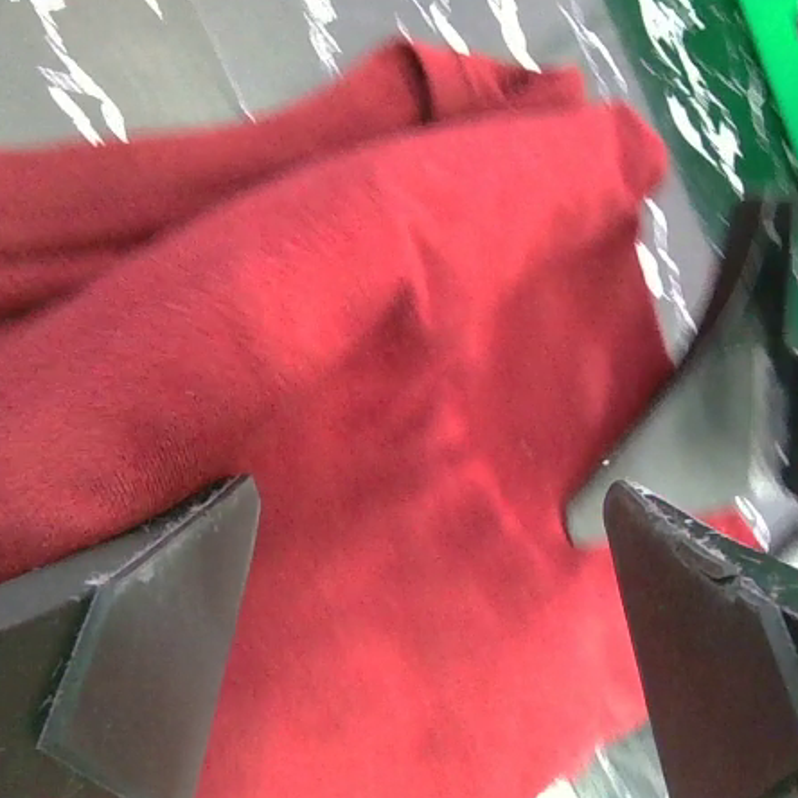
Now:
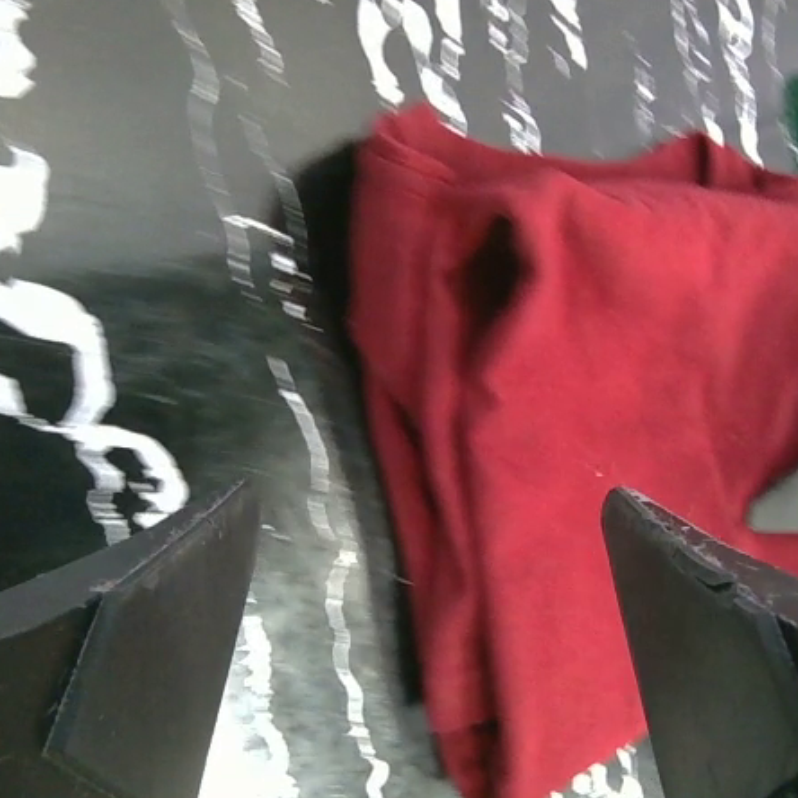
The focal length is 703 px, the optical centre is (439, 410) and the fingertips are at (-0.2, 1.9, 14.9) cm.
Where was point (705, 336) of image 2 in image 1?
[440, 341]
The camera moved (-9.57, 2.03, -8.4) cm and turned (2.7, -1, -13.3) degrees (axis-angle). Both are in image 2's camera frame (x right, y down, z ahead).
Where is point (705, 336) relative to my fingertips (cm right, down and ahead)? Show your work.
Match in image 1: (440, 341)
Lens distortion: small
Corrected for the turn = (440, 341) rotated by (-2.7, 1, 13.3) degrees = (464, 377)
Shift in x = 464 - 705 = -241 px
Pixels from centre = 464 - 439 = 25 px
Depth = (focal length × move right - pixels from centre × move ahead) / shift = (703 × (-9.57) - 25 × (-8.4)) / (-241) = (-6727.71 - (-210)) / (-241) = -6517.71 / (-241) = 27.0 cm
Right of the camera = (x - centre x) × depth / focal length = (705 - 439) × 27.0 / 703 = 10.2 cm
Down from the camera = (y - centre y) × depth / focal length = (336 - 410) × 27.0 / 703 = -2.8 cm
From the fingertips = (right, down, depth) - fingertips = (10.2, -2.8, 27.0) - (-0.2, 1.9, 14.9) = (10.4, -4.7, 12.1) cm
Between the fingers? no
